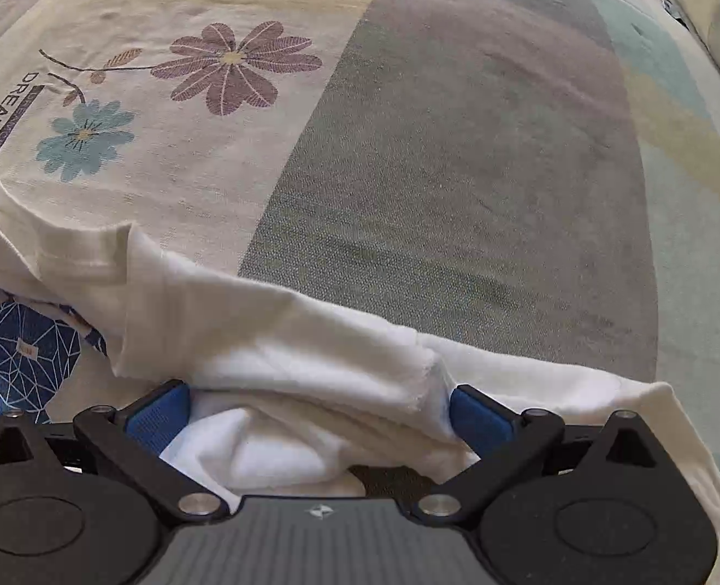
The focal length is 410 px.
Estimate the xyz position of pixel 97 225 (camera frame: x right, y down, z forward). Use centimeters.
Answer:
(-13.6, -3.6, 17.9)

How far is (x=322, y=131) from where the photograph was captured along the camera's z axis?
21.5 centimetres

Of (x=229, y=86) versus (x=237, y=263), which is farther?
(x=229, y=86)

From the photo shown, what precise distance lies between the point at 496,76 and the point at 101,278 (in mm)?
277

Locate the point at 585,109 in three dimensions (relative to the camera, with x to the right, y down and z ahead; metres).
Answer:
(0.180, -0.141, 0.261)

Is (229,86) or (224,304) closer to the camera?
(224,304)

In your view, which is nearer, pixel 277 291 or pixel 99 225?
pixel 277 291

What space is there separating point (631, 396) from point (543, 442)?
84mm

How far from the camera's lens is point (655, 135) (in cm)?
27.3

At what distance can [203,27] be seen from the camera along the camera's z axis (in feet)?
0.791

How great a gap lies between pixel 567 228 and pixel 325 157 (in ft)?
0.480

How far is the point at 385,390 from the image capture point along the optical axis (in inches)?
4.98

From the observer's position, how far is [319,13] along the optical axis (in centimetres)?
25.5

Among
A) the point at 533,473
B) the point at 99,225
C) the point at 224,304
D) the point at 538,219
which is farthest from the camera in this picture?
the point at 538,219

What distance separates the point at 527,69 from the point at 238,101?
8.56 inches

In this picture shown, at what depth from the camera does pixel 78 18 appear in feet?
0.761

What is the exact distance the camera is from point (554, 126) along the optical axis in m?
0.246

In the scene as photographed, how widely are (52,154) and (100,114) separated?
40mm

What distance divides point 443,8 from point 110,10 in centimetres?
28.7

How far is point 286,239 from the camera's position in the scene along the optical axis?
7.47 inches

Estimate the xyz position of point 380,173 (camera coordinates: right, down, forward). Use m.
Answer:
(0.011, -0.063, 0.210)

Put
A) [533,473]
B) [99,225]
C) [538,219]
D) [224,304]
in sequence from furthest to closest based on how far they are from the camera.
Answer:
[538,219] > [99,225] > [224,304] > [533,473]

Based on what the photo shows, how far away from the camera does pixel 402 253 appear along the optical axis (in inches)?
7.70
